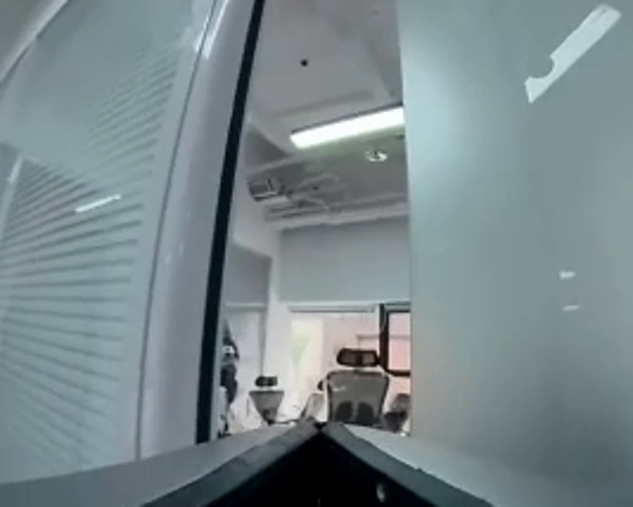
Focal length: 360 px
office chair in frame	Yes.
